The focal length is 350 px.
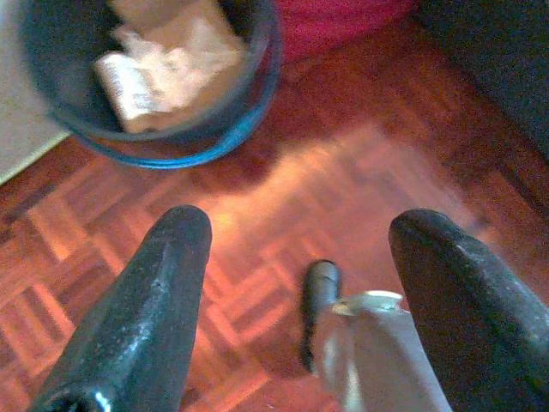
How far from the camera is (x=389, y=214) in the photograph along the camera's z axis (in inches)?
24.51

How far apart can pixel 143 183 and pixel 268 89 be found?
1.076 ft

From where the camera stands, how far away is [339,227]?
629mm

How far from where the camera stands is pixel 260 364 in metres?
0.613

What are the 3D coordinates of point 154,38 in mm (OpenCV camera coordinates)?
(-183, -254, 516)

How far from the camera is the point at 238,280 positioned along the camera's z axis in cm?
63.4

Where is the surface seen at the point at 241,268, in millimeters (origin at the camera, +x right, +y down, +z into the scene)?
(-64, 114, 636)

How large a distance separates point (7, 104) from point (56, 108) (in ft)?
0.698

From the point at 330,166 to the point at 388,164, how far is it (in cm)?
10.5

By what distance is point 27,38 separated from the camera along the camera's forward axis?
39.2 cm

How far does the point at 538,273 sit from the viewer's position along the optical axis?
599 millimetres

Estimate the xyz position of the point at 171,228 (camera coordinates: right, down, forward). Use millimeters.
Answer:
(-25, 5, 81)

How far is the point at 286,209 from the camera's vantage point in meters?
0.639

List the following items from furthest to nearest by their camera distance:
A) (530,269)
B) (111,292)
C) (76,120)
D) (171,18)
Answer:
(530,269) > (171,18) > (76,120) > (111,292)

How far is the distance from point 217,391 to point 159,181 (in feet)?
1.311

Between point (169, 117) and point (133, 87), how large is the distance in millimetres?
70

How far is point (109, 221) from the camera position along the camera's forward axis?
2.151ft

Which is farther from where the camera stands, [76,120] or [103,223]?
[103,223]

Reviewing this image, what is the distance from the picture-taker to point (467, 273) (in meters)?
0.066

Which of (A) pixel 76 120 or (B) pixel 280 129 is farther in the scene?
(B) pixel 280 129

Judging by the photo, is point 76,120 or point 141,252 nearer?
point 141,252

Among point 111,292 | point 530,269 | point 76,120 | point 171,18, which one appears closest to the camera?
point 111,292

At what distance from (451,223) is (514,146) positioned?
67.2cm
